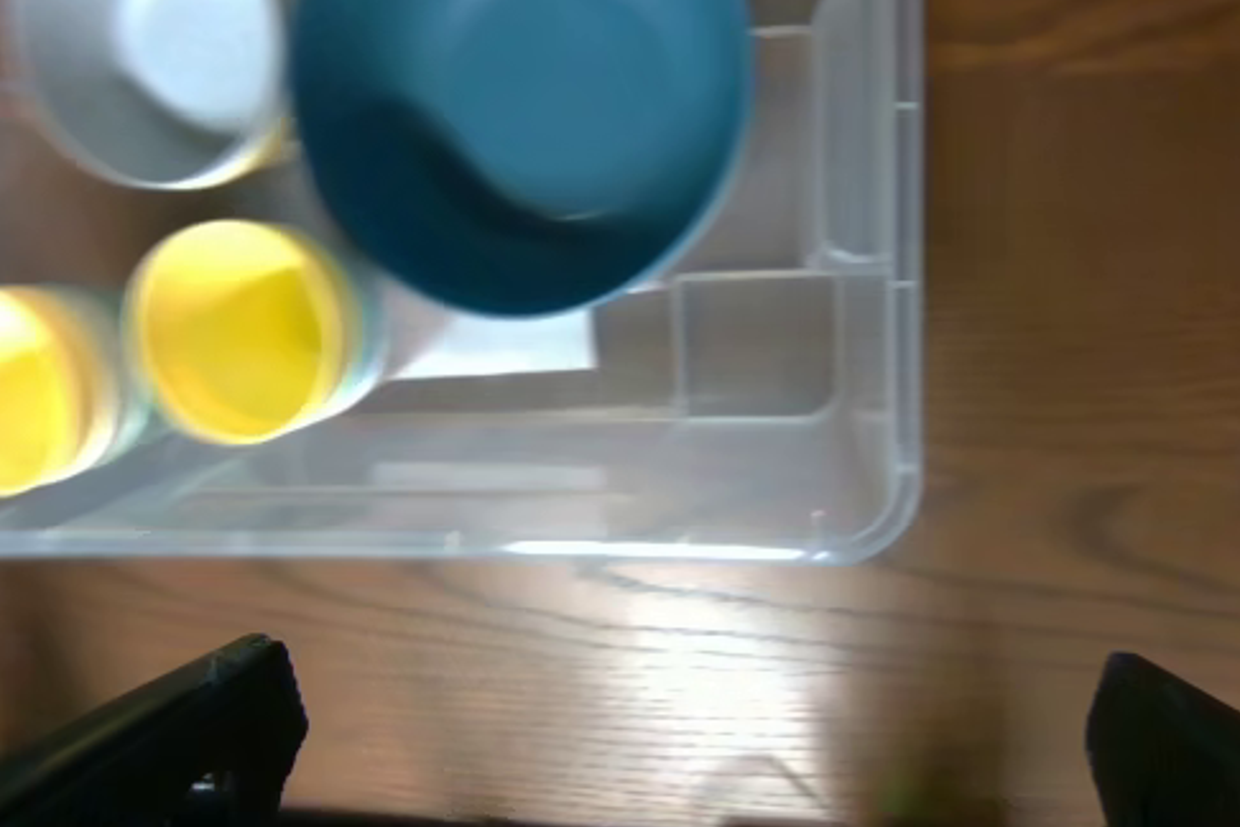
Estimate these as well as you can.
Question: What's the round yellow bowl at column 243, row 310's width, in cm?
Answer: about 8.0 cm

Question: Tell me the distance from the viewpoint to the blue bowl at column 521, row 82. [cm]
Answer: about 35.1 cm

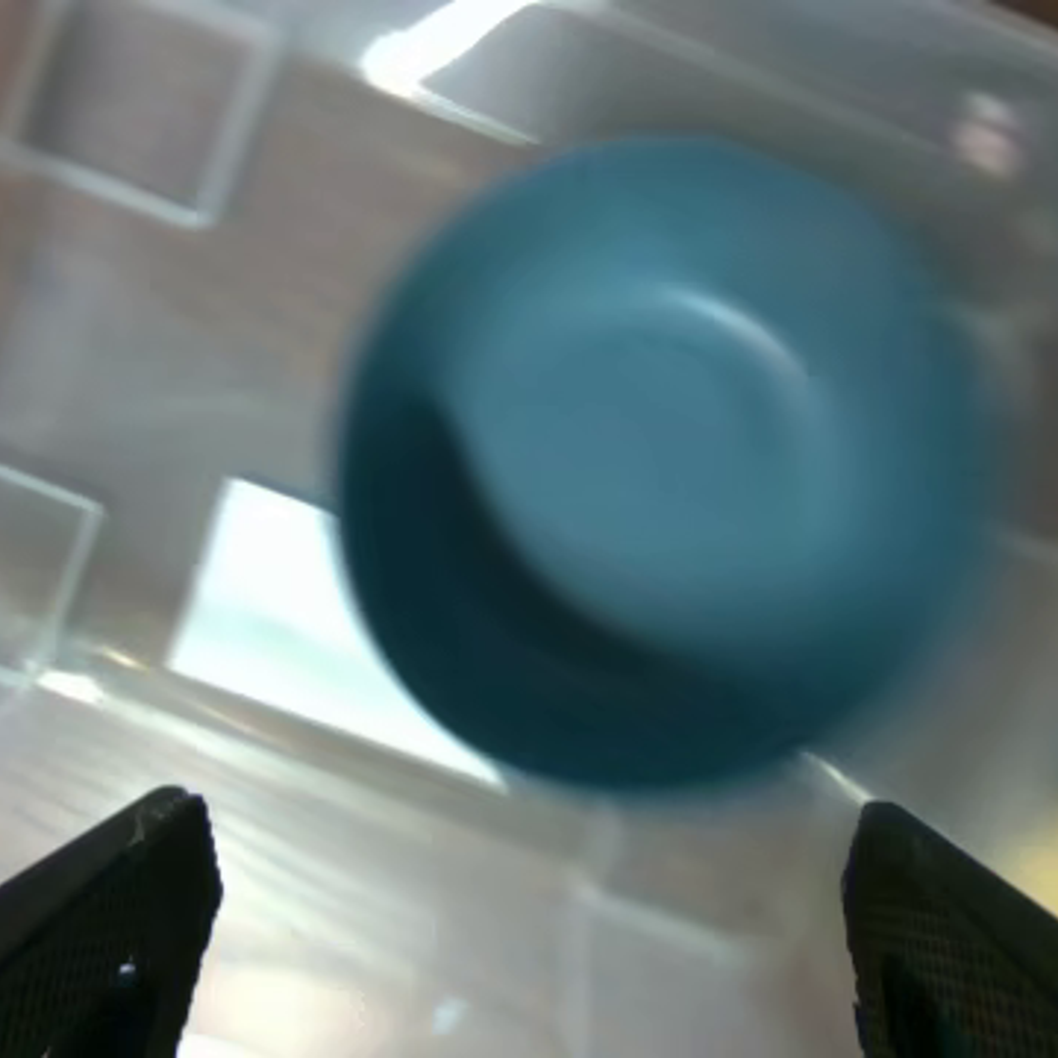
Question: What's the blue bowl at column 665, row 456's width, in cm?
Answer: about 17.2 cm

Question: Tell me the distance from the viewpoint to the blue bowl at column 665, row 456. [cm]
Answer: about 29.9 cm

